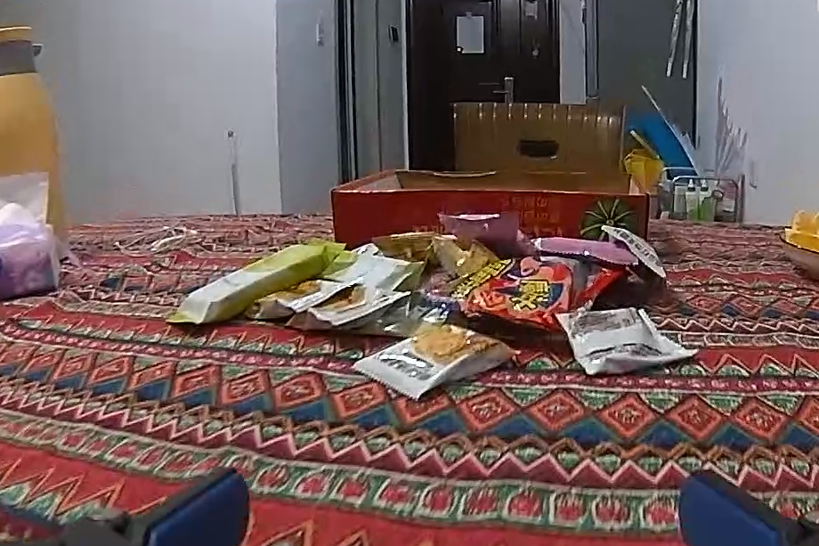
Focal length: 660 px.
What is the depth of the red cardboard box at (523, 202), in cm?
66.4
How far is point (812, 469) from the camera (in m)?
0.263
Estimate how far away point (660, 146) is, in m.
2.741
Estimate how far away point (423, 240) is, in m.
0.561
